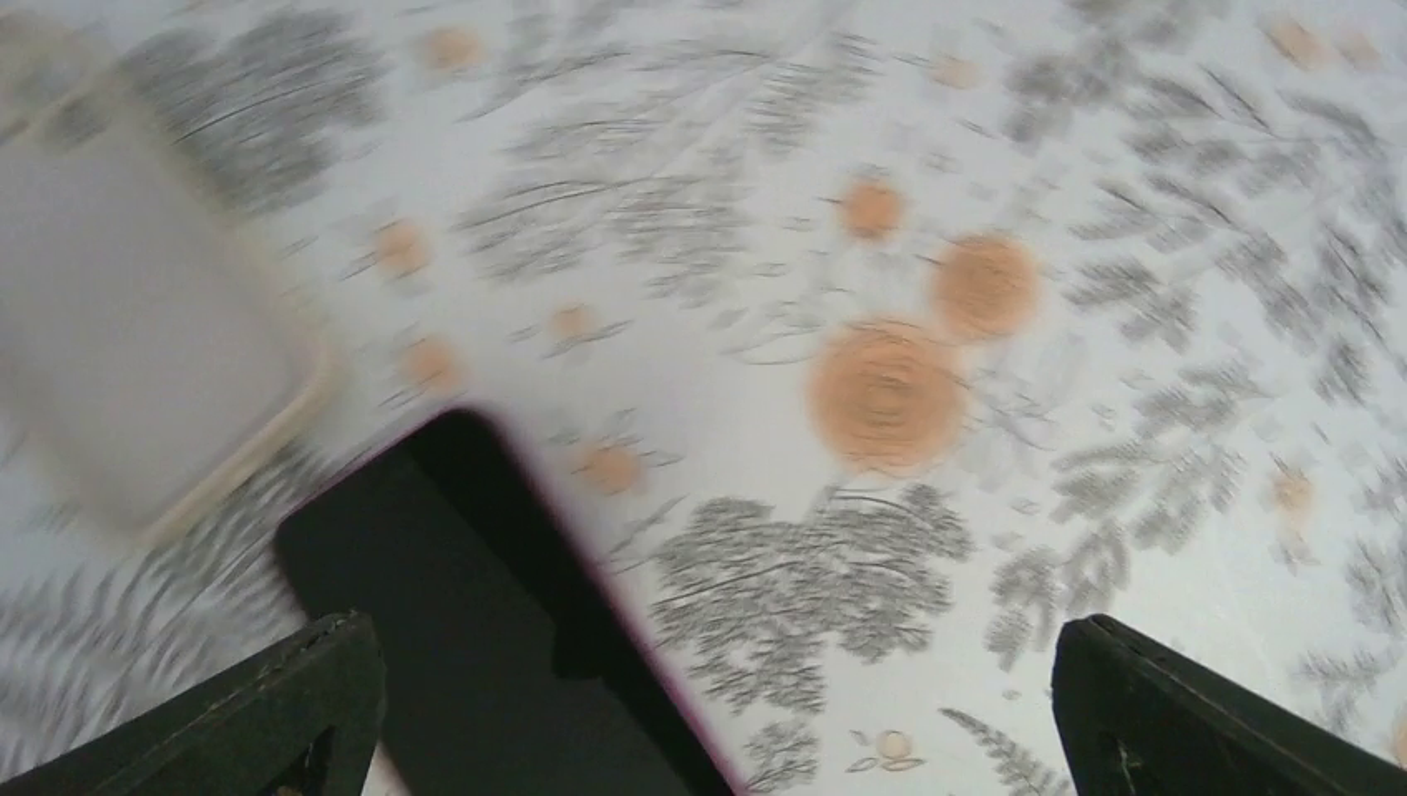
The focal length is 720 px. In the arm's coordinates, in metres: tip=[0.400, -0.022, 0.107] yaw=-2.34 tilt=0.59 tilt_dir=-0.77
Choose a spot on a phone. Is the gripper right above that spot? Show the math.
Phone: pixel (427, 548)
Spot straight below the gripper: (722, 583)
Offset right in the picture ≈ -0.078 m
Offset up in the picture ≈ 0.010 m
Picture right, in the arm's axes = (cos(yaw), sin(yaw)) = (cos(-2.34), sin(-2.34)) = (-0.696, -0.718)
Picture up, in the arm's axes = (-sin(yaw), cos(yaw)) = (0.718, -0.696)
Move = offset right × picture right + offset up × picture up = -0.078 × (-0.696, -0.718) + 0.010 × (0.718, -0.696) = (0.061, 0.049) m
Target = tip + move = (0.400, -0.022) + (0.061, 0.049) = (0.461, 0.027) m
Distance to move = √(0.061² + 0.049²) = 0.078 m
Lined up (within 0.02 m)? 0.078 ≥ 0.02, so no
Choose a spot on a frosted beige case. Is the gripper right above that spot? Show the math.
Frosted beige case: pixel (163, 365)
Spot straight below the gripper: (722, 583)
Offset right in the picture ≈ -0.156 m
Offset up in the picture ≈ 0.062 m
Picture right, in the arm's axes = (cos(yaw), sin(yaw)) = (cos(-2.34), sin(-2.34)) = (-0.696, -0.718)
Picture up, in the arm's axes = (-sin(yaw), cos(yaw)) = (0.718, -0.696)
Move = offset right × picture right + offset up × picture up = -0.156 × (-0.696, -0.718) + 0.062 × (0.718, -0.696) = (0.153, 0.069) m
Target = tip + move = (0.400, -0.022) + (0.153, 0.069) = (0.553, 0.047) m
Distance to move = √(0.153² + 0.069²) = 0.168 m
Lined up (within 0.02 m)? 0.168 ≥ 0.02, so no
